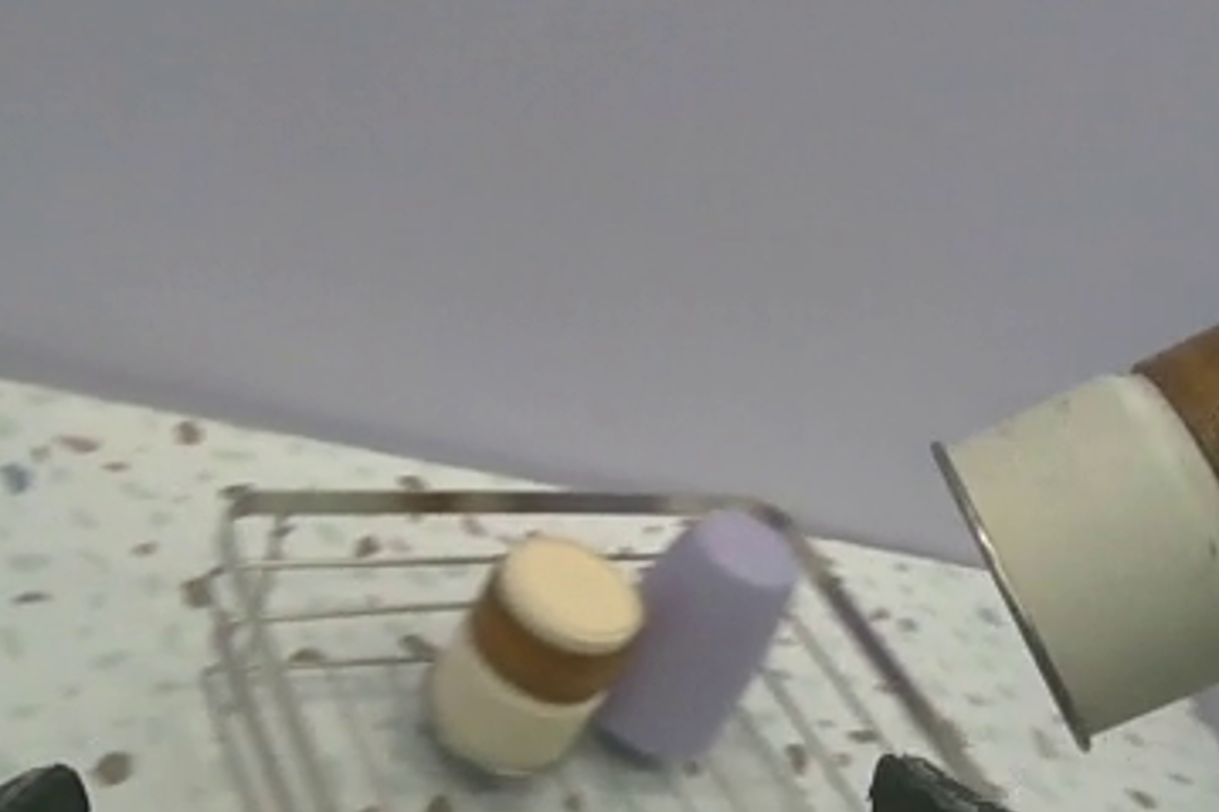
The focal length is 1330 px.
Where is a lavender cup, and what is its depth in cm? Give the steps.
Location: (718, 589)
Edges: (659, 758), (742, 510)
Apparent size = sqrt((742 - 659)**2 + (758 - 510)**2) = 262 px
True size ~ 12.5 cm
Depth = focal length * true size / apparent size = 1330 * 12.5 / 262 = 63.5 cm
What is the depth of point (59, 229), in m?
0.64
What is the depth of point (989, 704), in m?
0.84
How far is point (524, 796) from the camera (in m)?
0.62
